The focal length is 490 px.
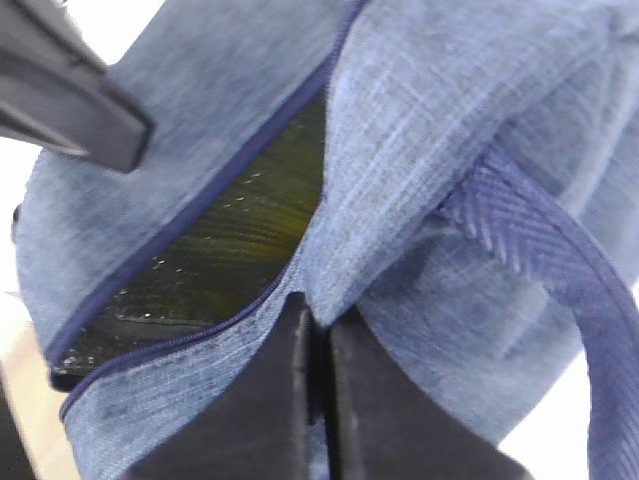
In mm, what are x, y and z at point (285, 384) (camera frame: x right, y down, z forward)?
(-6, 26, 78)

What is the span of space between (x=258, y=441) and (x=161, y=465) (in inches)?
0.47

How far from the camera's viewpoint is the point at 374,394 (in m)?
0.076

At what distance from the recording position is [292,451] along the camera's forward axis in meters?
0.060

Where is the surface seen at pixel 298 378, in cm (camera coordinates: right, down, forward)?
(-0.4, 2.6, 8.1)

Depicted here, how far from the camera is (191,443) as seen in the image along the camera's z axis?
6.2 centimetres

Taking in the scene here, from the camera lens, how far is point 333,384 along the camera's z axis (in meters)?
0.083

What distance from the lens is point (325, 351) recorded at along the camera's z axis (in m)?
0.099

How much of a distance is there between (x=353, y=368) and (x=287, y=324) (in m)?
0.020

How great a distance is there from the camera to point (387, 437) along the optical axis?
6.4cm

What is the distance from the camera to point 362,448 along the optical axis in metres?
0.061

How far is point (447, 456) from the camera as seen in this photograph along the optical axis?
0.059m

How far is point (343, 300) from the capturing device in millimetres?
107

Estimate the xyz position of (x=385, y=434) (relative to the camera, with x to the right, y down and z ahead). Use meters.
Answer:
(0.008, 0.028, 0.065)
